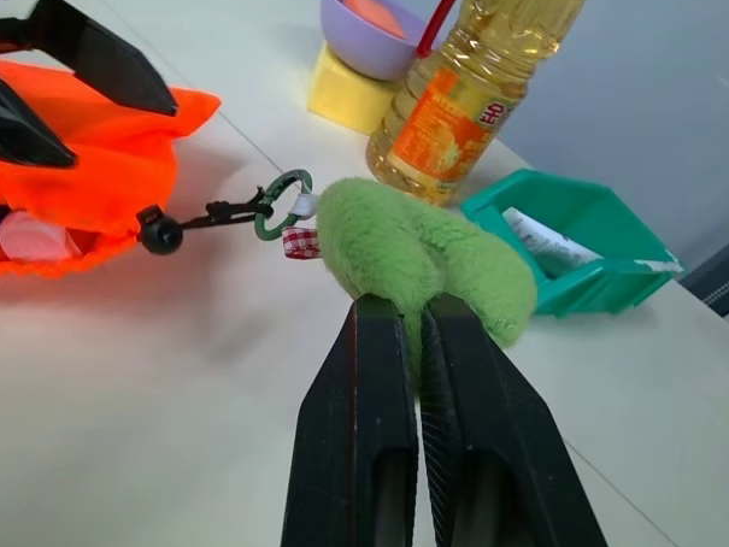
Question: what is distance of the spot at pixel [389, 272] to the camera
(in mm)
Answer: about 90 millimetres

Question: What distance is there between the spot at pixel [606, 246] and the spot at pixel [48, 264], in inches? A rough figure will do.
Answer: about 19 inches

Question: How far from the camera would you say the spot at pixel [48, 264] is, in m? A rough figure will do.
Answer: about 0.22 metres

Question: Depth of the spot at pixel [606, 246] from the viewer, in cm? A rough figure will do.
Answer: about 48 centimetres

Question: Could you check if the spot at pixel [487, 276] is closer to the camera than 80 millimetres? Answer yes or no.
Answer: no

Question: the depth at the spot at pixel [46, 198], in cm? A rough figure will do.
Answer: about 20 centimetres

